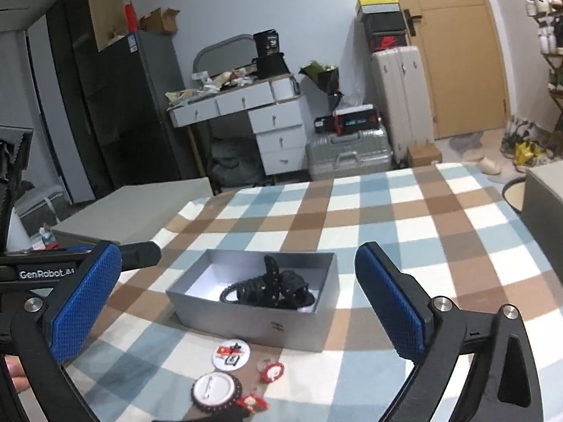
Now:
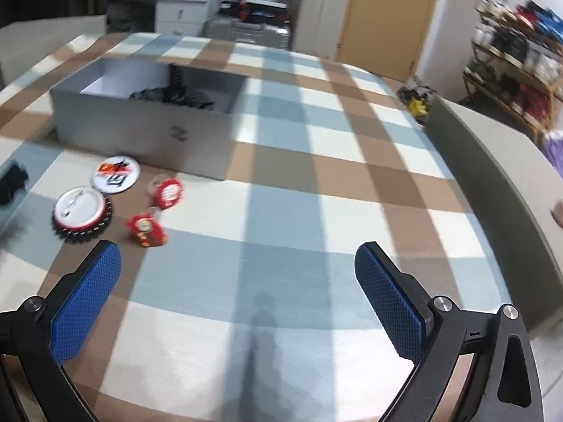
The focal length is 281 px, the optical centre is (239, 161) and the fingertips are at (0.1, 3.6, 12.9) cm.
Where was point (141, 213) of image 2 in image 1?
[251, 389]
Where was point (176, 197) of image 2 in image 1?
[279, 374]
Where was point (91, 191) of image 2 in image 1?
[220, 375]
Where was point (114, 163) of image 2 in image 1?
[229, 346]
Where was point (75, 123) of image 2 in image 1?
[193, 313]
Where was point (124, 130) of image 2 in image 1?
[234, 321]
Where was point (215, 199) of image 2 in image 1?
[312, 372]
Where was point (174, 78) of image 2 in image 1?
[271, 269]
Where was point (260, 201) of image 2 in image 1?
[353, 366]
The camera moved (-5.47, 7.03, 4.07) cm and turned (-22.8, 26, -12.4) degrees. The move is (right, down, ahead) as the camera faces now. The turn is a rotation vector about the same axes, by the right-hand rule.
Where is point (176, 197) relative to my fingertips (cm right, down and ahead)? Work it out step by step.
In image 1: (279, 374)
Lens distortion: too large to triangulate
Depth by eye ≈ 21.3 cm
Right of the camera = (x − centre x) × depth ÷ focal length = (176 − 239) × 21.3 ÷ 281 = -4.8 cm
Down from the camera = (y − centre y) × depth ÷ focal length = (197 − 161) × 21.3 ÷ 281 = 2.7 cm
From the fingertips = (right, down, depth) − fingertips = (-4.8, 2.7, 21.3) − (0.1, 3.6, 12.9) = (-4.9, -0.9, 8.4) cm
Is that point where the fingertips would close? no
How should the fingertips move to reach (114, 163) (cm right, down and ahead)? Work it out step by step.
In image 1: (229, 346)
Lens distortion: too large to triangulate
Depth by eye ≈ 23.2 cm
Right of the camera ≈ -11.1 cm
Down from the camera ≈ 0.1 cm
From the fingertips = (right, down, depth) − fingertips = (-11.1, 0.1, 23.2) − (0.1, 3.6, 12.9) = (-11.2, -3.5, 10.3) cm
Is that point where the fingertips would close? no
